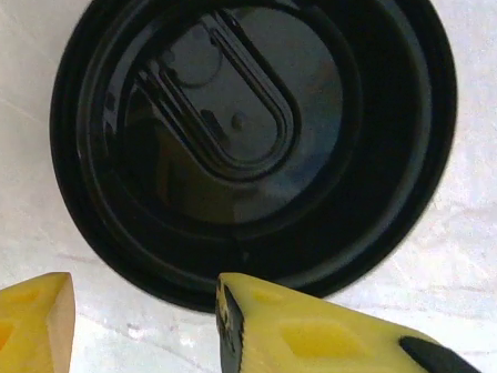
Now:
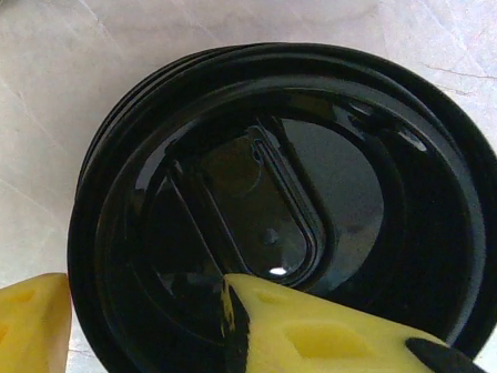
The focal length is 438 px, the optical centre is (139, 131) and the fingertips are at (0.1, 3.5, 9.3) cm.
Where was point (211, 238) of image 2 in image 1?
[186, 132]
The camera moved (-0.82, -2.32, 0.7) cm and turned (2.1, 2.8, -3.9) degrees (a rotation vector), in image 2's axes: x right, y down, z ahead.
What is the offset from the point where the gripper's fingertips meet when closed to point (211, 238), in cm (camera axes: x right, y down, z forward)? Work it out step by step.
Match in image 1: (186, 132)
Lens distortion: small
Corrected for the turn = (186, 132) rotated by (-2.1, -2.8, 3.9) degrees = (164, 150)
Disparity in y = 150 - 238 = -88 px
Pixels from centre = 150 - 131 = 19 px
Depth = (focal length * move down - pixels from centre * move ahead) / disparity = (438 * (-2.32) - 19 * 0.7) / (-88) = (-1016.16 - 13.3) / (-88) = -1029.46 / (-88) = 11.7 cm
Right of the camera = (x - centre x) * depth / focal length = (211 - 139) * 11.7 / 438 = 1.9 cm
Down from the camera = (y - centre y) * depth / focal length = (238 - 131) * 11.7 / 438 = 2.9 cm
From the fingertips = (right, down, depth) - fingertips = (1.9, 2.9, 11.7) - (0.1, 3.5, 9.3) = (1.8, -0.6, 2.4) cm
If I closed now, would that point be between the fingertips? no
